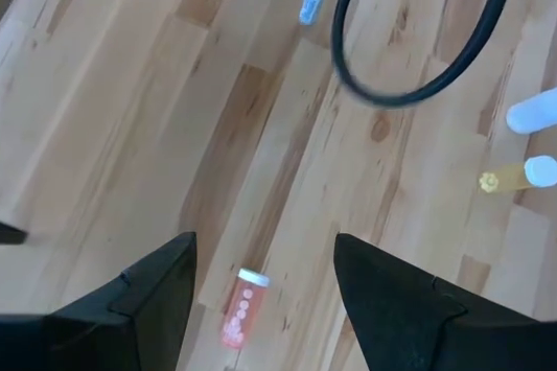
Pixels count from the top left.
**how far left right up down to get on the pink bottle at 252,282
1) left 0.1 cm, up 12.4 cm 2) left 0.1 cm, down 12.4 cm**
2

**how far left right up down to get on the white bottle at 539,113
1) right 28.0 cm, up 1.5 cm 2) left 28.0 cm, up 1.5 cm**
1

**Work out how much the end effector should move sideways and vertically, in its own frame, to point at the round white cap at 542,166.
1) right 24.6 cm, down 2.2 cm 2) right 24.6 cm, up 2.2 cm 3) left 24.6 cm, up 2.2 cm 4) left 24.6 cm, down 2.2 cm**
1

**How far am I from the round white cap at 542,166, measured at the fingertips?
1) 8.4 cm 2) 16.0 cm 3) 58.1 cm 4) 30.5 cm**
4

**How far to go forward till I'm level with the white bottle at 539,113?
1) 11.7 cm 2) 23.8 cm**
2

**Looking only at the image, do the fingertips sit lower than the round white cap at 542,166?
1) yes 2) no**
1

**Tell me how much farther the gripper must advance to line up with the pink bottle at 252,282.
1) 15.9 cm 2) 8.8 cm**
1

